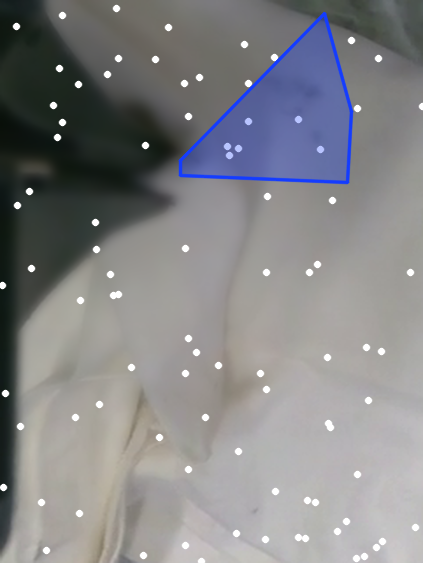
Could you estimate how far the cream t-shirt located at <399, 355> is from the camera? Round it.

about 8 inches

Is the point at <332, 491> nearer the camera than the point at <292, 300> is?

no

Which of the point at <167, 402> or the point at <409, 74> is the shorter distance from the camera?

the point at <409, 74>

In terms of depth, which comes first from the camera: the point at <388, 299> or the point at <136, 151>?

the point at <136, 151>

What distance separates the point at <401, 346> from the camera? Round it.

about 8 inches

